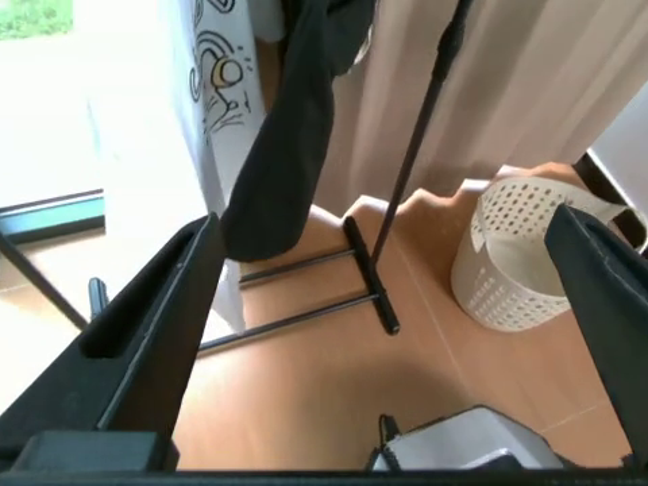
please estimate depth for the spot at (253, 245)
I'd estimate 0.578m.

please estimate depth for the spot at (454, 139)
I'd estimate 1.252m.

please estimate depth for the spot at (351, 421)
I'd estimate 1.136m.

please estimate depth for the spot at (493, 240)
I'd estimate 1.366m.

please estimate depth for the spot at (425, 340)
I'd estimate 1.259m.

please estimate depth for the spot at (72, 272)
I'd estimate 1.396m.

